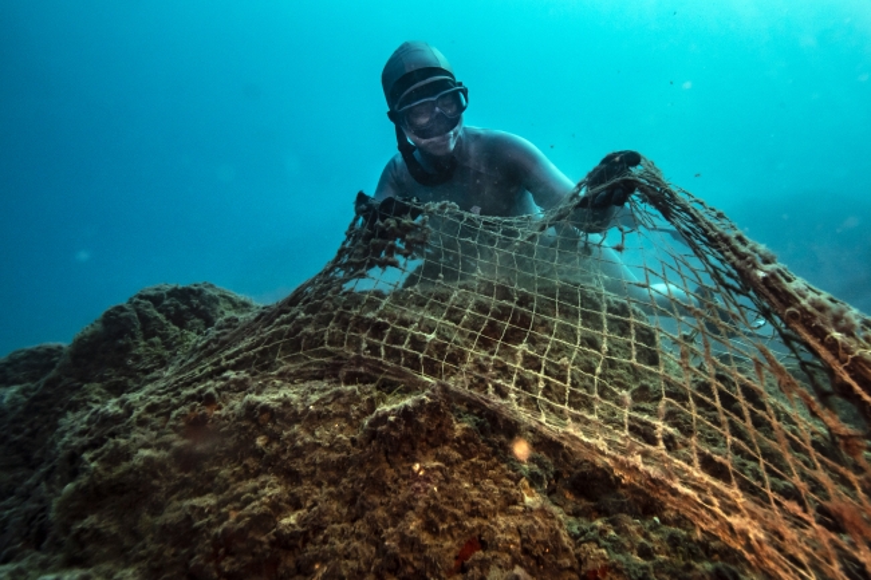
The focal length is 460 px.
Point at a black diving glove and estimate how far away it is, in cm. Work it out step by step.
Position in the image: (385, 208)
Edge pixels: (354, 206), (421, 212)
Size in the image = √((421 - 354)² + (212 - 206)²) = 67 px
Real size ≈ 12.7 cm
Distance from the camera = focal length · real size / size in the image = 460 · 12.7 / 67 = 87.2 cm
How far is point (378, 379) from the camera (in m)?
0.675
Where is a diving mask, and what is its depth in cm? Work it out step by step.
Position in the image: (430, 113)
Edge pixels: (404, 125), (468, 98)
Size in the image = √((468 - 404)² + (125 - 98)²) = 69 px
Real size ≈ 18.9 cm
Distance from the camera = focal length · real size / size in the image = 460 · 18.9 / 69 = 126.0 cm
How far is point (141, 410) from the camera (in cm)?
66.0
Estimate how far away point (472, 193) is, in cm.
134.2
